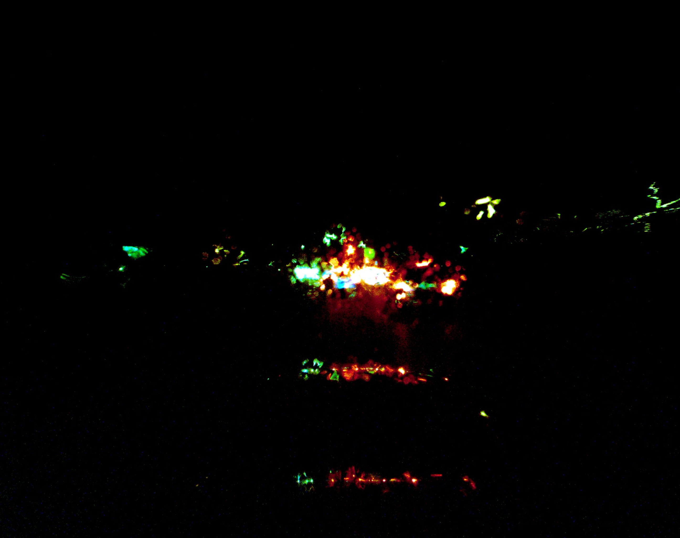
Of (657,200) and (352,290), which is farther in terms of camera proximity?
(657,200)

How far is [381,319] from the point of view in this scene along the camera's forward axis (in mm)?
7752

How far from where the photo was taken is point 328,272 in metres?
27.6

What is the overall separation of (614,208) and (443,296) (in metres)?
25.2

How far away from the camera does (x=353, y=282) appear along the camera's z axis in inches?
572

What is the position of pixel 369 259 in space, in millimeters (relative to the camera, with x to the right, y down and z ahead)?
(6074, -1858, 61971)

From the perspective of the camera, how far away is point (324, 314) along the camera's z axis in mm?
8612

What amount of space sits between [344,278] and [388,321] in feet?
24.1

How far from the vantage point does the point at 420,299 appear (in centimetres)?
808

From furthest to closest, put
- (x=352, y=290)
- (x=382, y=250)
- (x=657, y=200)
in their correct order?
(x=382, y=250), (x=657, y=200), (x=352, y=290)

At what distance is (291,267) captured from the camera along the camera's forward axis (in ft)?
176

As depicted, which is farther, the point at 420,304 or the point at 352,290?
the point at 352,290

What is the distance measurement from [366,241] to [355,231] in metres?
3.59

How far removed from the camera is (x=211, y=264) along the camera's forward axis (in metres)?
49.0

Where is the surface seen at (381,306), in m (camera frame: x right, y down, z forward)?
(1.45, 1.53, 10.14)

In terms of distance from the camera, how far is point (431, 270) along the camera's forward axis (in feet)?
26.6

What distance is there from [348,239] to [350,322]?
5531cm

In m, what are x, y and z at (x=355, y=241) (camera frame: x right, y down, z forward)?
(2.48, -6.19, 61.90)

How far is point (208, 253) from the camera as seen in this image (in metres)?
48.9

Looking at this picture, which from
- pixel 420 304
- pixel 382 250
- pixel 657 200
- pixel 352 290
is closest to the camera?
pixel 420 304

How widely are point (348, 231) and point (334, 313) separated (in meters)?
53.9

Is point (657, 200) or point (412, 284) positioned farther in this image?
point (657, 200)

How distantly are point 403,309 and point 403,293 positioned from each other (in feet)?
1.68
